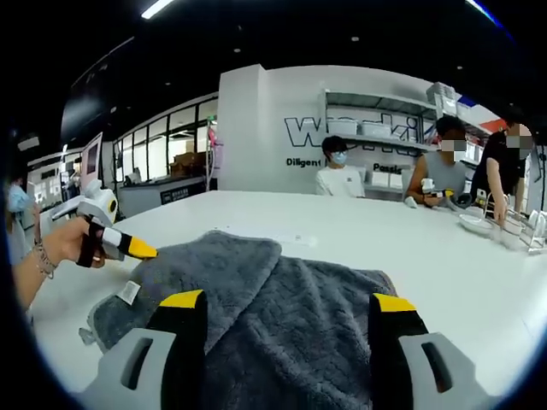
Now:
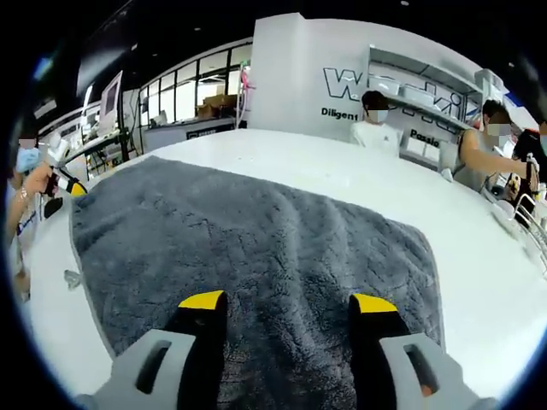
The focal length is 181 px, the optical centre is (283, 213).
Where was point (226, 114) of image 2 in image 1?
[196, 172]
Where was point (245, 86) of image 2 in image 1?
[213, 144]
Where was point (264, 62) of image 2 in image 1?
[230, 118]
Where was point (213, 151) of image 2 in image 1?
[192, 220]
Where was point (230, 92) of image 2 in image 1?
[199, 149]
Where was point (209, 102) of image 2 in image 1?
[180, 160]
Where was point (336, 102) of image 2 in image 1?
[299, 151]
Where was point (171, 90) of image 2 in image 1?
[143, 146]
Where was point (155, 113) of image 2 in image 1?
[129, 169]
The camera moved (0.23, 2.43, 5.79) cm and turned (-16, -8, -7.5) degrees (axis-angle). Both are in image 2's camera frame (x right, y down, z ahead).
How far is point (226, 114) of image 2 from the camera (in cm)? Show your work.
Match in image 1: (196, 172)
Lens distortion: too large to triangulate
Depth by eye ≈ 241.1 cm
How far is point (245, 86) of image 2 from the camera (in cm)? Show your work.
Match in image 1: (213, 144)
Lens distortion: too large to triangulate
Depth by eye ≈ 205.5 cm
